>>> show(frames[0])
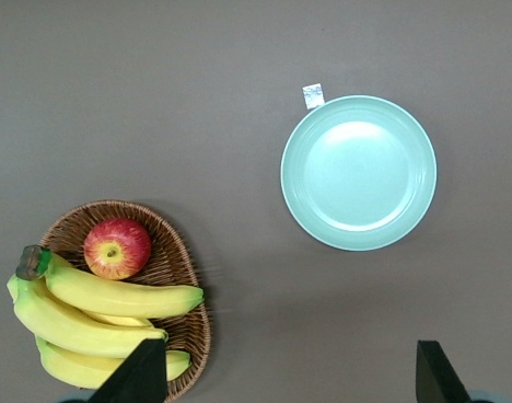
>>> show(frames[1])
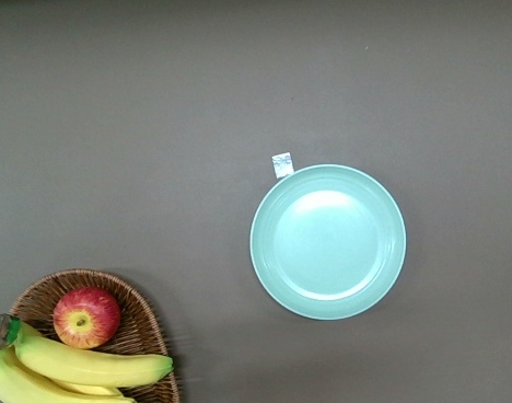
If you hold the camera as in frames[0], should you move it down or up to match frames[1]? up
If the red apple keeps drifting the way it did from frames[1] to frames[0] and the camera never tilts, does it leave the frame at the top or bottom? top
